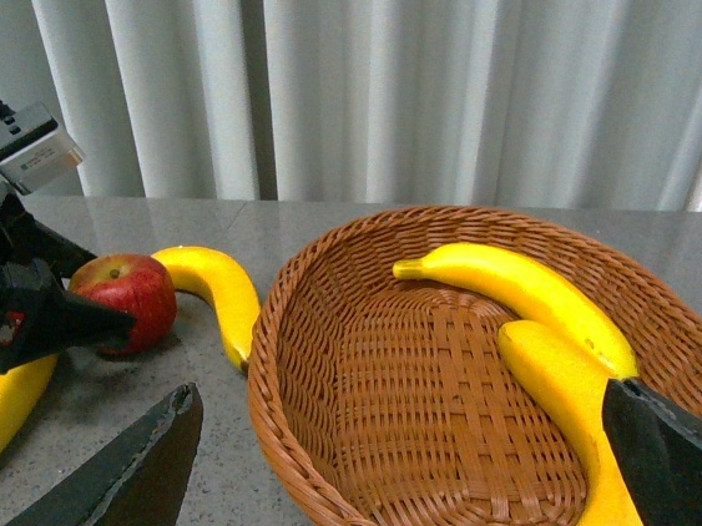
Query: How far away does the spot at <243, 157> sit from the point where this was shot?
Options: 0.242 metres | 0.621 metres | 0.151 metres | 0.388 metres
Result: 0.621 metres
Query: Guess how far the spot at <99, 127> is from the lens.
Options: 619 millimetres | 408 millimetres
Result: 619 millimetres
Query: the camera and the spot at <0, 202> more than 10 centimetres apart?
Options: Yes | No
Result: Yes
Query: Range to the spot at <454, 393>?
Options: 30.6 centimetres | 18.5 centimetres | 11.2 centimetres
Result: 30.6 centimetres
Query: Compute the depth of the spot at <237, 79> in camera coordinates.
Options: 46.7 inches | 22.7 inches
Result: 22.7 inches
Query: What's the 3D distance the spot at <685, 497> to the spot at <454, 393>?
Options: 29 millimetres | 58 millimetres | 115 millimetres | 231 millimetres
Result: 231 millimetres
